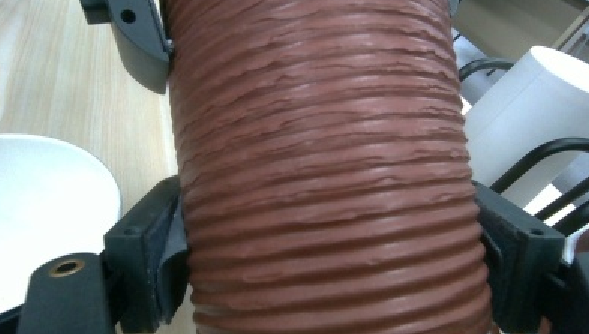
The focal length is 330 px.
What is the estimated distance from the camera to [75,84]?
0.278 m

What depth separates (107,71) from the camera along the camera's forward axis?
0.302 metres

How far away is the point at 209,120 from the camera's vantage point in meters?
0.063

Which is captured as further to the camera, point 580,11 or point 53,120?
point 580,11

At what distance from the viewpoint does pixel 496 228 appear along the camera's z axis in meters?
0.071

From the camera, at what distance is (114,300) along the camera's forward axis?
5.8 cm

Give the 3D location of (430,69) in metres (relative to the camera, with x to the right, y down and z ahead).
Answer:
(0.027, -0.019, 0.064)

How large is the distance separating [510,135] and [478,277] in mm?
149

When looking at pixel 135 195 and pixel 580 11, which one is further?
pixel 580 11

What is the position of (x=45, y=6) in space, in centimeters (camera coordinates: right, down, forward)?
(-27.1, -17.5, 34.6)

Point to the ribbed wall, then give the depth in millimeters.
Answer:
(321, 177), 55 millimeters

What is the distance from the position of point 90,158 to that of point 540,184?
0.231 metres

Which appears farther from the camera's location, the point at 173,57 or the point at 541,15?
the point at 541,15

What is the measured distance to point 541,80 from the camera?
0.544 ft

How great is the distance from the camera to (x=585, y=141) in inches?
5.97

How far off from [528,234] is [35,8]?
18.21 inches

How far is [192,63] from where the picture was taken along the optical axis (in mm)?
64

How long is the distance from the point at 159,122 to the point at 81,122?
58mm
